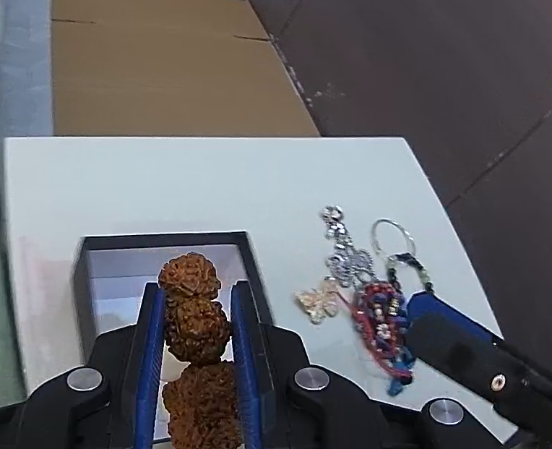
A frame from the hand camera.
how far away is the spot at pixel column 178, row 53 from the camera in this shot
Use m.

1.116 m

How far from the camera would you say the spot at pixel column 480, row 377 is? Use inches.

5.7 in

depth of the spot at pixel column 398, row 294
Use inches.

15.4 in

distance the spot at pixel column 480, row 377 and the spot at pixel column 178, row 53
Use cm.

114.9 cm

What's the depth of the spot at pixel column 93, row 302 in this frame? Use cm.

21.4 cm

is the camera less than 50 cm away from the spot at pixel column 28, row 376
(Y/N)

Y

